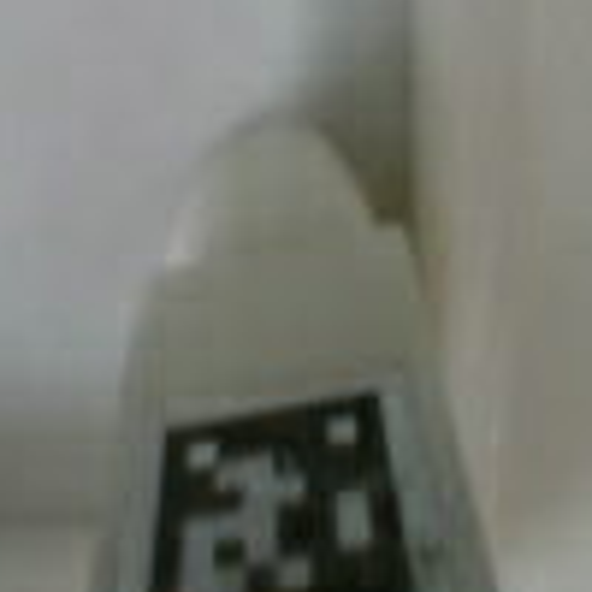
From the lens, point x=529, y=127 is about 106 millimeters away.
Point x=162, y=50 sits 129 millimeters from the camera.
The vector from point x=44, y=150 to point x=162, y=50 has a length of 19 millimeters.
Relative to the camera, point x=32, y=322 sits at a depth of 136 millimeters.
Measured from the camera, point x=32, y=559 is 140 millimeters away.
The z-distance from the camera to point x=2, y=192 is 132 millimeters.
The segment joining point x=529, y=127 and point x=32, y=559 has a length of 81 millimeters.
In camera coordinates, point x=198, y=222 has a depth of 131 millimeters.
